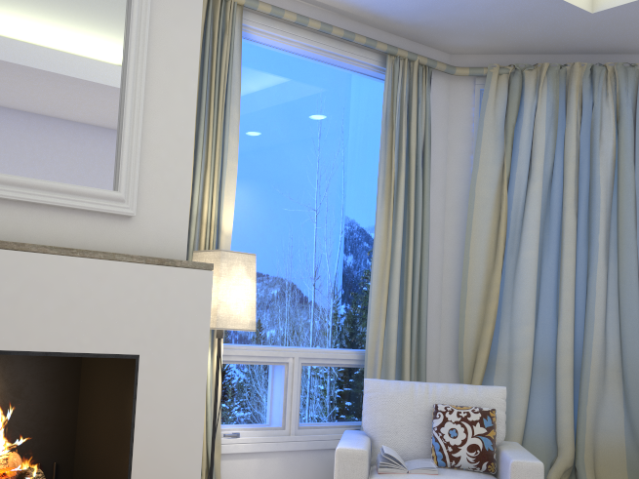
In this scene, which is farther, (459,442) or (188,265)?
(459,442)

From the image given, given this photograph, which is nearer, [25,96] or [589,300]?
[25,96]

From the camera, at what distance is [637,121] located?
4694 millimetres

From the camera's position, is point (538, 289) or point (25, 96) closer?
point (25, 96)

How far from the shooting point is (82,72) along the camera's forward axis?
3042 mm

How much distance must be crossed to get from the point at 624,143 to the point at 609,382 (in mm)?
1252

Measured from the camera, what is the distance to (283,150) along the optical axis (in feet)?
13.9

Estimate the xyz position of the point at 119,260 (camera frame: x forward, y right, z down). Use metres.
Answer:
(3.00, -0.70, 0.08)

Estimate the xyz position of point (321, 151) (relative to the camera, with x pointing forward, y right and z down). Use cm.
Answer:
(438, 1, -44)

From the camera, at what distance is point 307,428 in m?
4.16

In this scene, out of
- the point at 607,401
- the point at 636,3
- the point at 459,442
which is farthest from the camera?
the point at 607,401

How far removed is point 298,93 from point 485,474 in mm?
1998

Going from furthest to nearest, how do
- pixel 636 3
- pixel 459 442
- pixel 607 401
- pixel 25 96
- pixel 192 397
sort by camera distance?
pixel 607 401 → pixel 636 3 → pixel 459 442 → pixel 192 397 → pixel 25 96

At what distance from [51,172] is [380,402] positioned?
1.79 meters

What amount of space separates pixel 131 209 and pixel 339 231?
1.54 metres

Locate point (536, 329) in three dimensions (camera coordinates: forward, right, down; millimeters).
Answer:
(4640, 1139, 475)

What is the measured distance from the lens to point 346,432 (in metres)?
3.92

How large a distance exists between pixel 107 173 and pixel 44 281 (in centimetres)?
49

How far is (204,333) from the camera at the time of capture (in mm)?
3212

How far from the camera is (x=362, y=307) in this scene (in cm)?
451

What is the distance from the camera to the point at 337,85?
4476 millimetres

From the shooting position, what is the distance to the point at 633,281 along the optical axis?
4.57 m

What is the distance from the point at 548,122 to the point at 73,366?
2.82 meters
